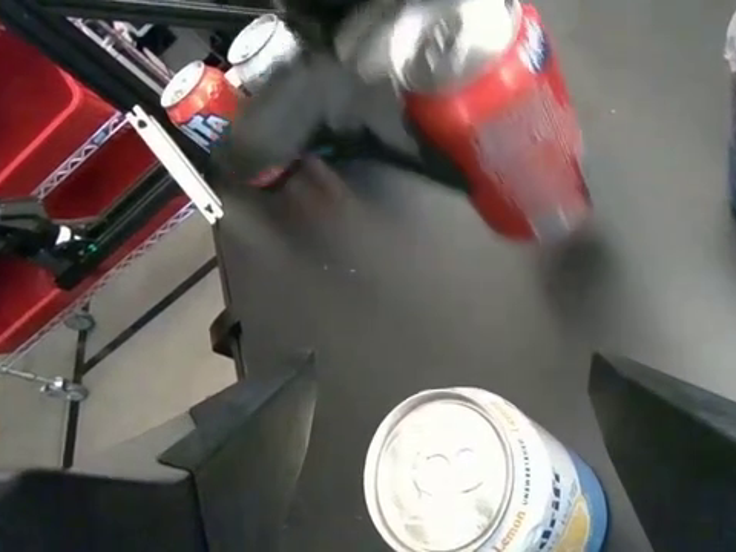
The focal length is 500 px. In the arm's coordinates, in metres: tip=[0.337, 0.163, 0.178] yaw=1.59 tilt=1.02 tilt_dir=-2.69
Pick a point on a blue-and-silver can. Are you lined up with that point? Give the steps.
Blue-and-silver can: pixel (476, 479)
Spot straight below the gripper: (637, 475)
Offset right in the image ≈ -0.027 m
Offset up in the image ≈ -0.014 m
Image right, in the arm's axes = (cos(yaw), sin(yaw)) = (cos(1.59), sin(1.59)) = (-0.019, 1.000)
Image up, in the arm's axes = (-sin(yaw), cos(yaw)) = (-1.000, -0.019)
Move = offset right × image right + offset up × image up = -0.027 × (-0.019, 1.000) + (-0.014) × (-1.000, -0.019) = (0.015, -0.027) m
Target = tip + move = (0.337, 0.163) + (0.015, -0.027) = (0.352, 0.136) m
Length of the move = √(0.015² + (-0.027)²) = 0.031 m
Lined up (within 0.02 m)? 0.031 ≥ 0.02, so no
